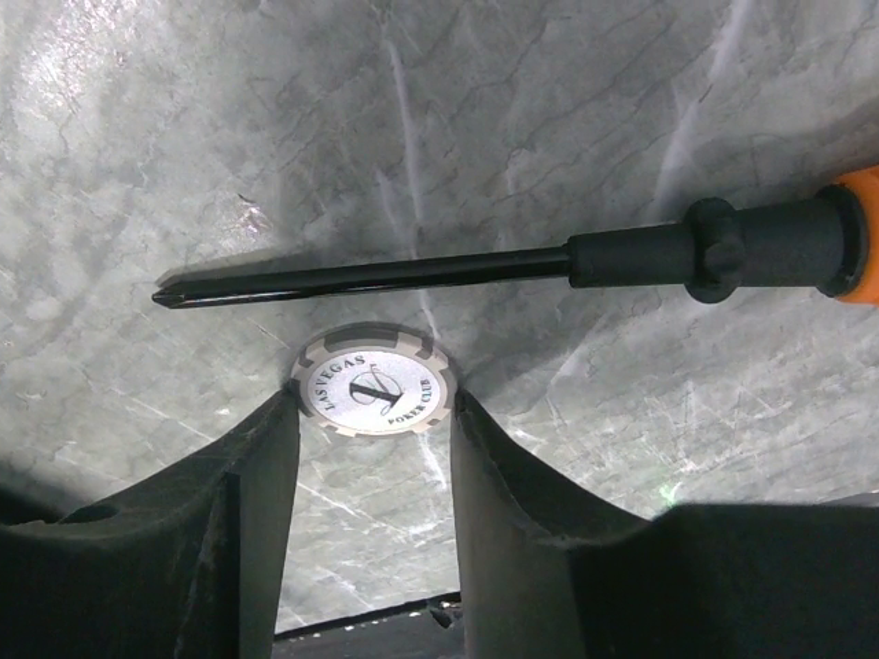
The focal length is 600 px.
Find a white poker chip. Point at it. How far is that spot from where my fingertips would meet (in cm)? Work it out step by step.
Where the fingertips would meet: pixel (373, 401), depth ≈ 14.9 cm
White poker chip: pixel (371, 380), depth ≈ 14.0 cm
Forward = object depth - fingertip depth = 14.0 - 14.9 = -0.9 cm
Right of the fingertips ≈ 0.0 cm
Down from the fingertips ≈ -0.6 cm
Straight-line distance = √(forward² + right² + down²) = √((-0.9)² + 0.0² + (-0.6)²) = 1.1 cm
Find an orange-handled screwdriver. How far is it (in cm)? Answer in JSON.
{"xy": [868, 243], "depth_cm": 8.8}
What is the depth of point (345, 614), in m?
0.27
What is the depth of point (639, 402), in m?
0.15
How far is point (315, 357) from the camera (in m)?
0.14
